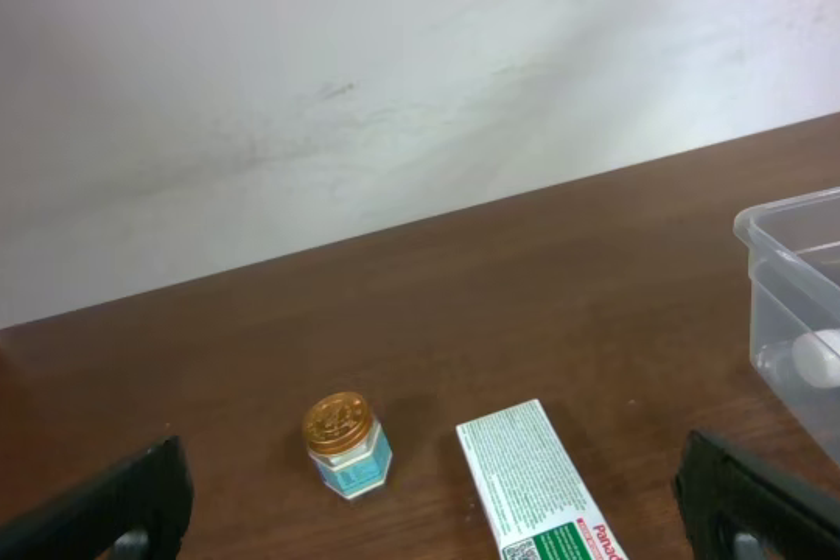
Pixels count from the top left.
Operator: If grasping right here misses the gold lid, was the gripper too far to the left or right in the camera view?
Robot: Right.
Operator: To centre the container at (839,241) by trimming the frame, which side should I trim, right or left?
Robot: Left.
Operator: Would tapping the container at (839,241) from the left move it closer to the middle of the image?
Robot: No.
